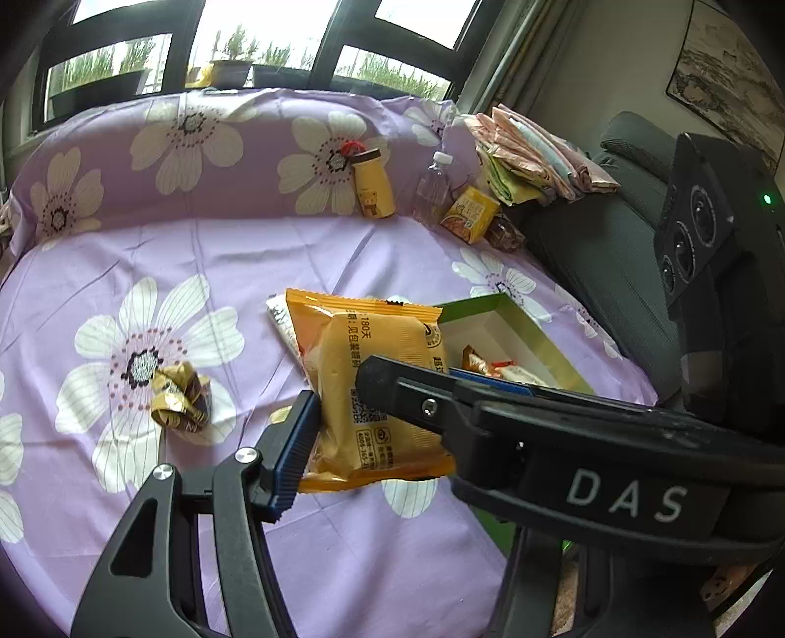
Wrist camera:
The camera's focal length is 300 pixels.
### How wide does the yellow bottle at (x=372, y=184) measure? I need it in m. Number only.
0.071

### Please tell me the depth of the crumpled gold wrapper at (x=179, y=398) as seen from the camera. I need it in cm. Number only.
18.9

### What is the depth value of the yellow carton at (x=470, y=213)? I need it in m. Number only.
0.633

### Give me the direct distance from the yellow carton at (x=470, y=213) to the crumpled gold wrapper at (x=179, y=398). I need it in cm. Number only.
63.8

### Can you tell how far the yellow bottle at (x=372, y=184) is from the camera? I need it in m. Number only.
0.553

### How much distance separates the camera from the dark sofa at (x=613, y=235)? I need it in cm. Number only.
66.9

